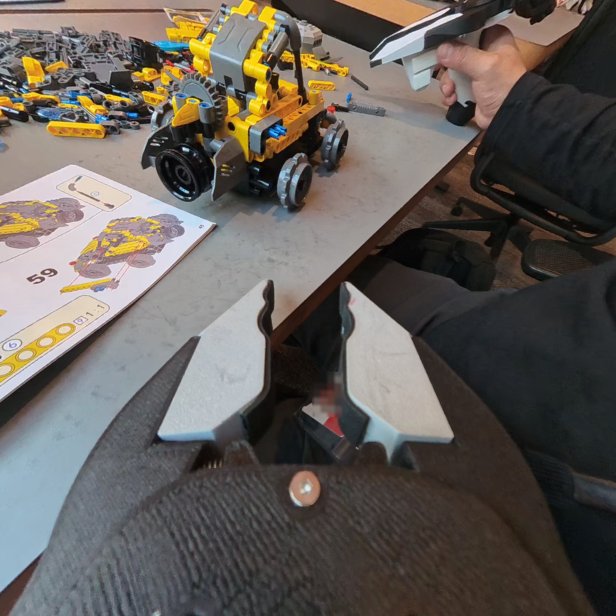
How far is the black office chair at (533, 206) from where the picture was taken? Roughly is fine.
approx. 95 cm
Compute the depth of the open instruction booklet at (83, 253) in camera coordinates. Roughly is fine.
approx. 16 cm
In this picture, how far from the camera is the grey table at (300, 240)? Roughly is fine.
approx. 19 cm
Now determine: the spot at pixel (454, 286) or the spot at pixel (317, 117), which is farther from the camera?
the spot at pixel (454, 286)
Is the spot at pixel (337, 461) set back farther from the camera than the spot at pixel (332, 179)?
no
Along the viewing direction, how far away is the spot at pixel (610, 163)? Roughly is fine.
approx. 29 cm
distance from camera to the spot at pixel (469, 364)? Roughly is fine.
approx. 17 cm
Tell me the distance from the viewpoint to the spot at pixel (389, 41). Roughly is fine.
approx. 34 cm
